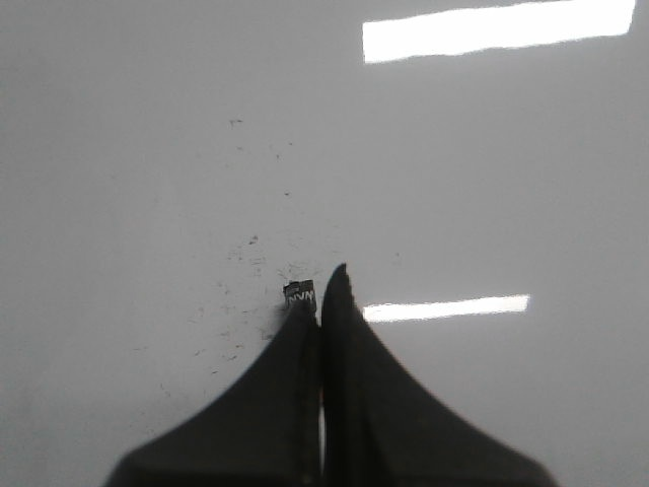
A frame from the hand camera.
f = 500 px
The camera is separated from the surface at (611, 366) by 13.0 inches.
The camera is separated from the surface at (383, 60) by 15.1 inches.
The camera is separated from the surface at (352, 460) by 2.8 inches.
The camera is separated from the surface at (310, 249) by 13.8 inches.
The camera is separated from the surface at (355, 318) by 4.2 inches.
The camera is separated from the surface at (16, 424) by 12.8 inches.
